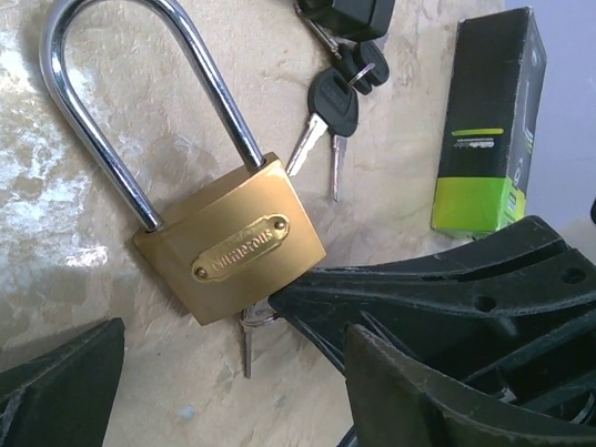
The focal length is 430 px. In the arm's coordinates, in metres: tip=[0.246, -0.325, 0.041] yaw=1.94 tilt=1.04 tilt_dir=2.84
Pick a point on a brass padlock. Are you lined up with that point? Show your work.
Brass padlock: at (229, 246)
Going straight down, the gripper lands at: (171, 317)
Gap right in the image ≈ 0.003 m
Gap up in the image ≈ 0.029 m
Image right, in the arm's axes = (cos(yaw), sin(yaw)) = (cos(1.94), sin(1.94)) = (-0.361, 0.933)
Image up, in the arm's axes = (-sin(yaw), cos(yaw)) = (-0.933, -0.361)
Move = gap right × image right + gap up × image up = 0.003 × (-0.361, 0.933) + 0.029 × (-0.933, -0.361) = (-0.028, -0.008) m
Goal = tip + move = (0.246, -0.325) + (-0.028, -0.008) = (0.218, -0.333) m
Length of the move = √((-0.028)² + (-0.008)²) = 0.029 m
Lined up (within 0.02 m)? 0.029 ≥ 0.02, so no
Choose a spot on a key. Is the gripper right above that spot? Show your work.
Key: at (332, 100)
Going straight down, the gripper lands at: (171, 317)
Gap right in the image ≈ 0.096 m
Gap up in the image ≈ 0.100 m
Image right, in the arm's axes = (cos(yaw), sin(yaw)) = (cos(1.94), sin(1.94)) = (-0.361, 0.933)
Image up, in the arm's axes = (-sin(yaw), cos(yaw)) = (-0.933, -0.361)
Move = gap right × image right + gap up × image up = 0.096 × (-0.361, 0.933) + 0.100 × (-0.933, -0.361) = (-0.128, 0.053) m
Goal = tip + move = (0.246, -0.325) + (-0.128, 0.053) = (0.118, -0.272) m
Length of the move = √((-0.128)² + 0.053²) = 0.139 m
Lined up (within 0.02 m)? 0.139 ≥ 0.02, so no
